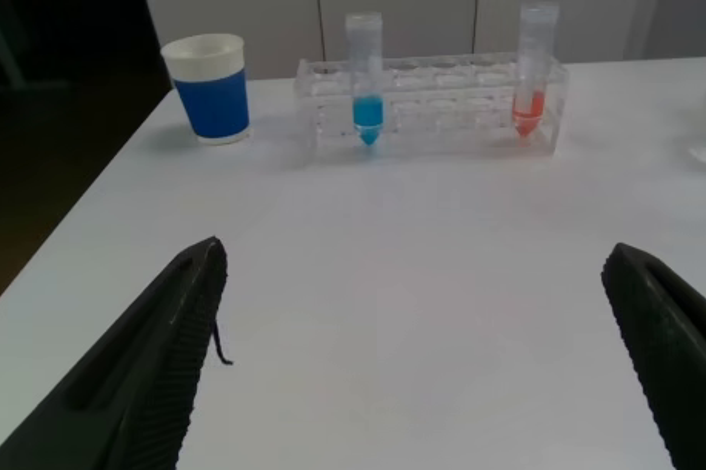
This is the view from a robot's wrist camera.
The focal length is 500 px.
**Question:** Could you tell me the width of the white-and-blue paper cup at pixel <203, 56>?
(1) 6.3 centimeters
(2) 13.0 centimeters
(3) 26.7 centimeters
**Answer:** (1)

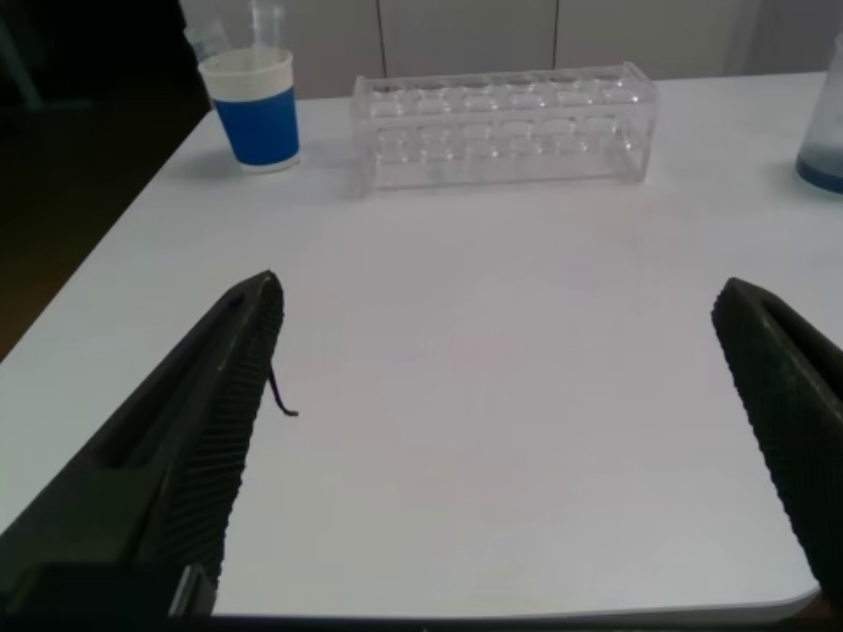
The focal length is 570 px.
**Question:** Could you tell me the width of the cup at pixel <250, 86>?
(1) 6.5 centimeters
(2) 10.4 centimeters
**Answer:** (1)

